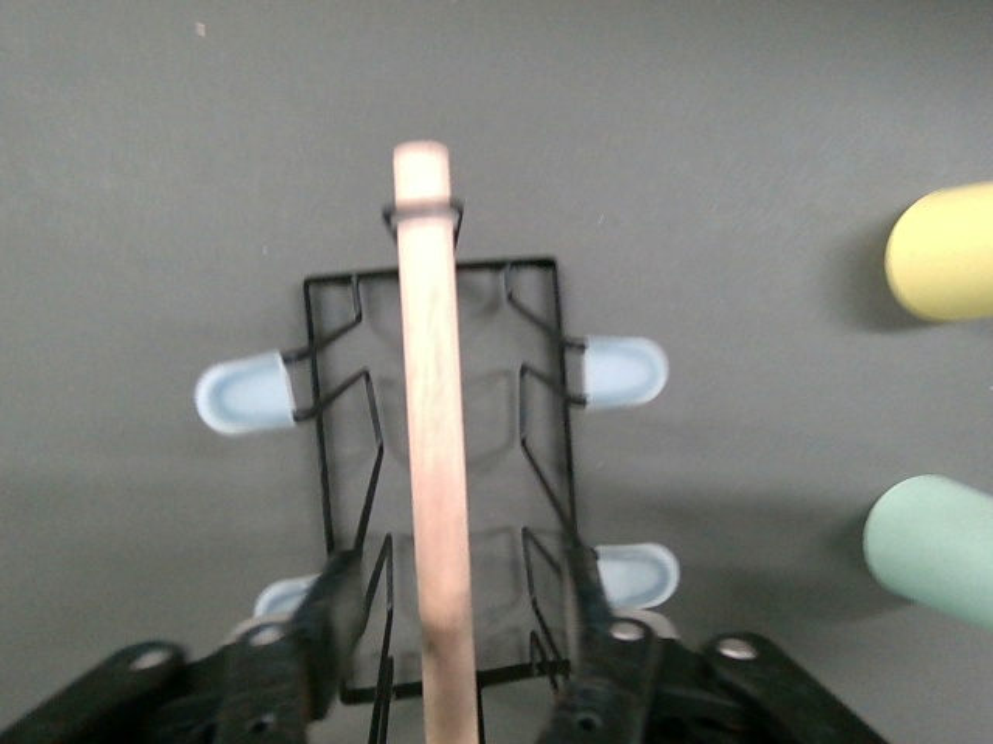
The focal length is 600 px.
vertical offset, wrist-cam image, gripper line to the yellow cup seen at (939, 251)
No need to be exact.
up: 11 cm
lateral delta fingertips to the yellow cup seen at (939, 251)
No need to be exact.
right: 24 cm
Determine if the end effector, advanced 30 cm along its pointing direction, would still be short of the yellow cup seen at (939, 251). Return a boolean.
false
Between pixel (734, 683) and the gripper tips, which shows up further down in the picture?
pixel (734, 683)
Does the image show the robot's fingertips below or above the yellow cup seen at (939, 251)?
below
